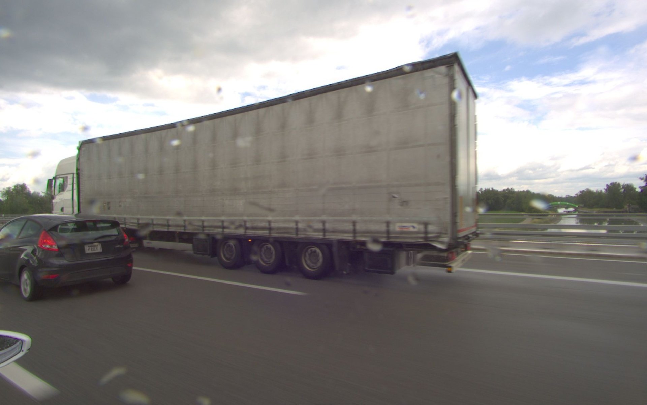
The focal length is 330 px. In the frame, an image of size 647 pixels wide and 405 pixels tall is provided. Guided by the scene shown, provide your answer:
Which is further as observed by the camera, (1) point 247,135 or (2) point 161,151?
(2) point 161,151

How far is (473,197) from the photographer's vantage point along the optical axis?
5371 mm

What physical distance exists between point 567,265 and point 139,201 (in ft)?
41.5

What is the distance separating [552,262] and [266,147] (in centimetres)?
837

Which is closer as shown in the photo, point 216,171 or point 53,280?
point 53,280

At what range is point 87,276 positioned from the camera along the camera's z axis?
485 cm

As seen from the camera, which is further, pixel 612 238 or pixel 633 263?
pixel 612 238

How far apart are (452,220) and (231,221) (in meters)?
5.28

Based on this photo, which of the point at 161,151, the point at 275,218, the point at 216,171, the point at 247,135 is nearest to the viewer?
the point at 275,218

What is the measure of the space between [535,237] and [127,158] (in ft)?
46.6

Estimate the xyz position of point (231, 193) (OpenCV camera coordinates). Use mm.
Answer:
(-2337, -379, 8362)

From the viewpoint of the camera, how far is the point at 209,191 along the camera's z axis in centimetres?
885

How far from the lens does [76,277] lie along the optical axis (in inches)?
191

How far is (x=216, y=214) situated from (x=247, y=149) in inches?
74.8

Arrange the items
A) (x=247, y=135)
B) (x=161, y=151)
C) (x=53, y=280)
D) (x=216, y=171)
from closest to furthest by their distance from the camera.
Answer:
(x=53, y=280) < (x=247, y=135) < (x=216, y=171) < (x=161, y=151)

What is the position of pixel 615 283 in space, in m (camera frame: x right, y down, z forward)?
(5.85, 1.44, 6.65)

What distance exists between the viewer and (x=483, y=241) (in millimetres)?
5279

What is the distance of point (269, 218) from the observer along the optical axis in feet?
25.2

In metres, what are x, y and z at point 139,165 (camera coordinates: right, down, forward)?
(-5.90, -1.33, 10.56)

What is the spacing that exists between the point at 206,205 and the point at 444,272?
6.29 m

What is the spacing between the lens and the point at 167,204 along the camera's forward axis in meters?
9.78

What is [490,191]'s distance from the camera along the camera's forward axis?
17.2ft

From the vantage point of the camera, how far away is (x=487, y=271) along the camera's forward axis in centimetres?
544
